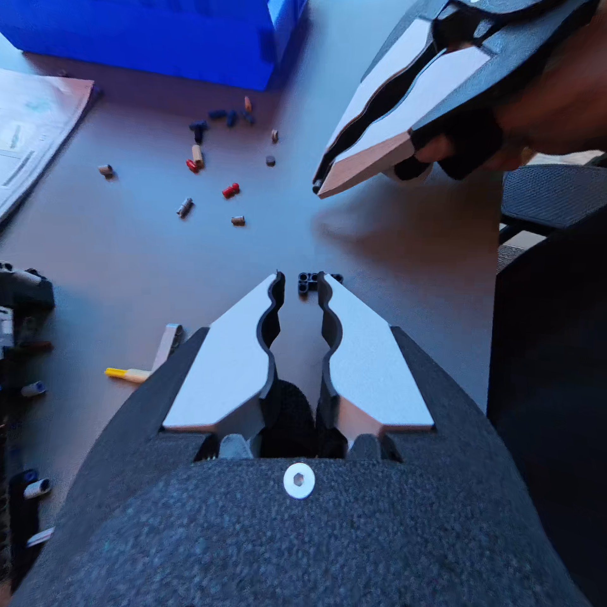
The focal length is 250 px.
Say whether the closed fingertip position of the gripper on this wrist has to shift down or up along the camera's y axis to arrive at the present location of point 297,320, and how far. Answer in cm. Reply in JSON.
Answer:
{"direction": "down", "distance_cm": 2.6}

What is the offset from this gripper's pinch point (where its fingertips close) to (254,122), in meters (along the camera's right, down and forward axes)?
(-0.045, -0.150, 0.079)

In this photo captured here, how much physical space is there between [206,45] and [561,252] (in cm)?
32.3

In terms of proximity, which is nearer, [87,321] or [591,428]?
[591,428]

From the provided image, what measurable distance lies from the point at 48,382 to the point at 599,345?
1.084 ft

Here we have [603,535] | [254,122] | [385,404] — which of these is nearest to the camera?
[385,404]

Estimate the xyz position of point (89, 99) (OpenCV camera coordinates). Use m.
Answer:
(-0.202, -0.192, 0.241)

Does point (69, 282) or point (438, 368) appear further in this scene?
point (69, 282)

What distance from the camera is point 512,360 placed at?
168mm

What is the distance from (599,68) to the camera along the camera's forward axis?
0.402ft

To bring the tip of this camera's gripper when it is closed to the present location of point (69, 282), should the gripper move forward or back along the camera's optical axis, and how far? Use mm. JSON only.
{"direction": "forward", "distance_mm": 32}

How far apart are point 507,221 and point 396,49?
0.686 ft

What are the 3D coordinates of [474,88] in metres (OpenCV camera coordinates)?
(0.077, -0.097, 0.115)

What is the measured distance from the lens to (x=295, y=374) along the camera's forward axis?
0.541ft

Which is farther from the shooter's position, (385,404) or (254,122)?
(254,122)

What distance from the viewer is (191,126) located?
0.23m

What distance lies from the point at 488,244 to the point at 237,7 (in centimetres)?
25.3

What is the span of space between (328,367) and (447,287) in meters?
0.14

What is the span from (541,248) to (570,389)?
0.366 feet

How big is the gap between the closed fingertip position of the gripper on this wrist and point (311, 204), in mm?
84

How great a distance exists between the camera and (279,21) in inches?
7.87

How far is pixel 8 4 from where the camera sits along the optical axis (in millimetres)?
220

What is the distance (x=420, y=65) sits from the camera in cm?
14.1

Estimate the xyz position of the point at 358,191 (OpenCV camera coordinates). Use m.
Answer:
(0.045, -0.091, 0.208)

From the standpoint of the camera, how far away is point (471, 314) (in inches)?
6.94

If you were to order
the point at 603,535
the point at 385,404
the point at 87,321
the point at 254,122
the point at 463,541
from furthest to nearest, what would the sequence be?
the point at 254,122, the point at 87,321, the point at 603,535, the point at 385,404, the point at 463,541

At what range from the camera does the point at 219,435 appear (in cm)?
6.3
